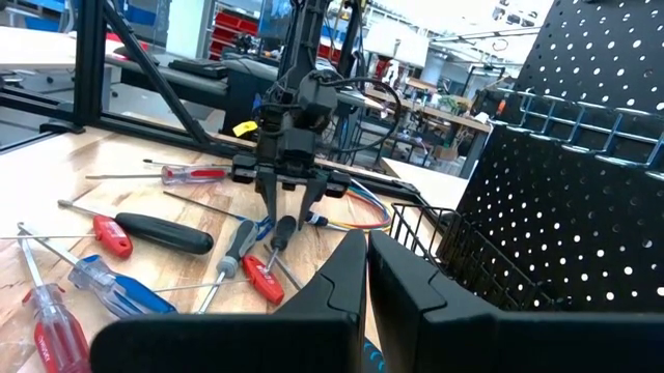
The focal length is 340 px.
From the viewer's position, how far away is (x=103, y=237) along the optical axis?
13.31 inches

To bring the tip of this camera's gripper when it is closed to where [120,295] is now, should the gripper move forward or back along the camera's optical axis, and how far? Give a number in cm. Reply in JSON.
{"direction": "forward", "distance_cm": 15.8}

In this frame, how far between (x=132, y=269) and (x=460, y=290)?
1.109 ft

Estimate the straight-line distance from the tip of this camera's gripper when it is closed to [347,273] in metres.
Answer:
0.04

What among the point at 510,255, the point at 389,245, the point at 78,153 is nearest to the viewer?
the point at 389,245

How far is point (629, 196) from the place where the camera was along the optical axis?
0.903 feet

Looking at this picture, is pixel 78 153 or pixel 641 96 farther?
pixel 78 153

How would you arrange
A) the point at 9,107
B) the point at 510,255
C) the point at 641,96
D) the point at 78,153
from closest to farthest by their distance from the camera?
the point at 641,96 → the point at 510,255 → the point at 78,153 → the point at 9,107

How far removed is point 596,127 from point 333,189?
13.61 inches

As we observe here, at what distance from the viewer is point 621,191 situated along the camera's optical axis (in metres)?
0.28

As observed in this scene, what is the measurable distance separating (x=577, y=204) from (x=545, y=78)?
0.532 ft

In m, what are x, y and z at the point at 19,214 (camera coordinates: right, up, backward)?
(-0.326, -0.028, -0.340)

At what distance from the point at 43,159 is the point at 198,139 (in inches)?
10.89

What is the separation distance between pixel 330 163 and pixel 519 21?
13.549 ft

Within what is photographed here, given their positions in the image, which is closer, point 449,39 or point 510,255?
point 510,255

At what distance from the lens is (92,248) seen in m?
0.33

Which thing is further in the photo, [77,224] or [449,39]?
[449,39]

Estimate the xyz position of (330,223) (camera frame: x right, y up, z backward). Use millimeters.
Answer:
(-10, -56, -527)

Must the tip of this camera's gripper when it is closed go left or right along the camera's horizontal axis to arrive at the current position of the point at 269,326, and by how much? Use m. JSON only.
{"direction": "left", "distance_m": 0.018}

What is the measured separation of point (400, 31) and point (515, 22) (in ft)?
7.02

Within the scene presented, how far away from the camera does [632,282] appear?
26.0 centimetres

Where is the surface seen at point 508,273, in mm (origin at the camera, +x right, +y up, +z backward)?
(195, -97, -379)

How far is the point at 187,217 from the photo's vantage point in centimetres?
43.0

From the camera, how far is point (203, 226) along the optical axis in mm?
421

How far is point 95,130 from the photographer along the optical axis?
0.60m

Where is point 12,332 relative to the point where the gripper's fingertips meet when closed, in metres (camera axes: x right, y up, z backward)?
(-0.236, -0.082, -0.122)

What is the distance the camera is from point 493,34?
3.87 m
